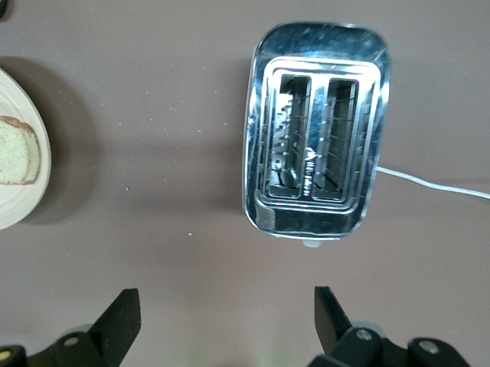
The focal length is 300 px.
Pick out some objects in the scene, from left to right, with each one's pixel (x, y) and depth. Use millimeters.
1. white plate: [16, 202]; 533 mm
2. bread slice: [20, 157]; 505 mm

